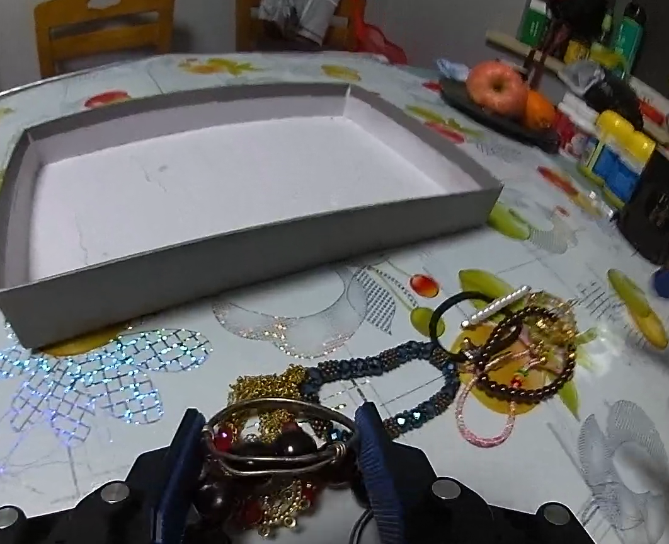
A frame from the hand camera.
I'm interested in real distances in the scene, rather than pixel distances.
The point at (x=520, y=111) and the point at (x=395, y=58) are 31.7 inches apart.
From the viewpoint of this photo, the point at (x=13, y=323) is 4.4 inches away.
Of the point at (x=520, y=111) and the point at (x=395, y=58), the one nearer the lens is the point at (x=520, y=111).
Of the point at (x=312, y=343) and the point at (x=432, y=214), the one sitting further away is the point at (x=432, y=214).
The estimated distance from the point at (x=312, y=343) to the point at (x=432, y=214) is 4.2 inches.
The z-distance from the camera to the point at (x=358, y=380) is 6.1 inches.
The distance from the point at (x=13, y=323) to the point at (x=154, y=376) is 2.5 inches.
The estimated depth of the point at (x=154, y=376) from the camera is 5.3 inches.
